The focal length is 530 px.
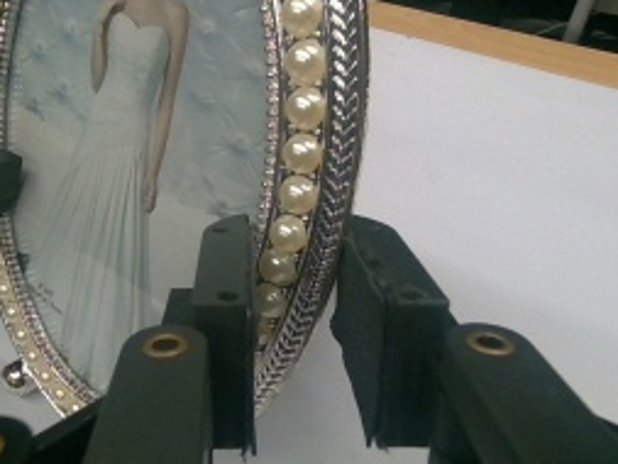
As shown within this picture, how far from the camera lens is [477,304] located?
0.727 feet

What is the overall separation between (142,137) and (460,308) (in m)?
0.147

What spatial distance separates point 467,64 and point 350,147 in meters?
0.309

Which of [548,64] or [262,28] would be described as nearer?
[262,28]

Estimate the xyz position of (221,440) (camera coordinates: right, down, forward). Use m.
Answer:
(-0.013, 0.031, 0.077)

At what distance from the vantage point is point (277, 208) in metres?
0.093

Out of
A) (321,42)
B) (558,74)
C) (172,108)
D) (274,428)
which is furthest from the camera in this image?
(558,74)

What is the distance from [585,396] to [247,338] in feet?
0.545

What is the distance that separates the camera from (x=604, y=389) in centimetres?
19.8

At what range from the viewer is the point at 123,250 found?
0.137 metres

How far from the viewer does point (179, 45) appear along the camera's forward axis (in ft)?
0.357

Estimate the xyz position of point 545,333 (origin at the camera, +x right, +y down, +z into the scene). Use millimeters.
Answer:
(89, 39, 214)

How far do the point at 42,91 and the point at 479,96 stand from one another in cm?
26.8

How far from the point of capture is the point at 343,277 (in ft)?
0.308

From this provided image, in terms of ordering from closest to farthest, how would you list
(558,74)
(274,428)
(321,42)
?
(321,42)
(274,428)
(558,74)

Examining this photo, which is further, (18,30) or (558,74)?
(558,74)

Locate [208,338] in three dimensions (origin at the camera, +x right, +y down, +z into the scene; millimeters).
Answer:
(-14, 15, 72)

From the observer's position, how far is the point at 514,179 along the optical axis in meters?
0.281

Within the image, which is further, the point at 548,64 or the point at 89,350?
the point at 548,64

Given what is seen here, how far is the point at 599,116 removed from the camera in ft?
1.078

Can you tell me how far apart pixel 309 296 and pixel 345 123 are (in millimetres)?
30

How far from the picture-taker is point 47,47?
0.138m

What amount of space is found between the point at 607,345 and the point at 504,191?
0.088 m
